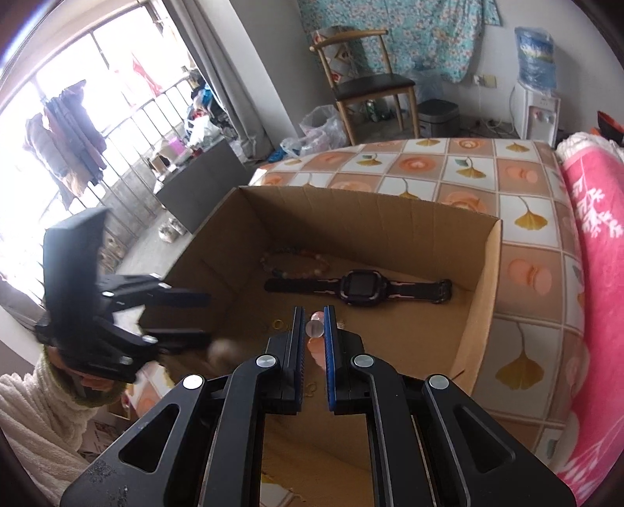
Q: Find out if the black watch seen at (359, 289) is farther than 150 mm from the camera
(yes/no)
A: Yes
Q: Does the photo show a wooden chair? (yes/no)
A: Yes
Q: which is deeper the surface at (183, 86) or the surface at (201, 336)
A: The surface at (183, 86)
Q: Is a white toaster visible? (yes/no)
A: No
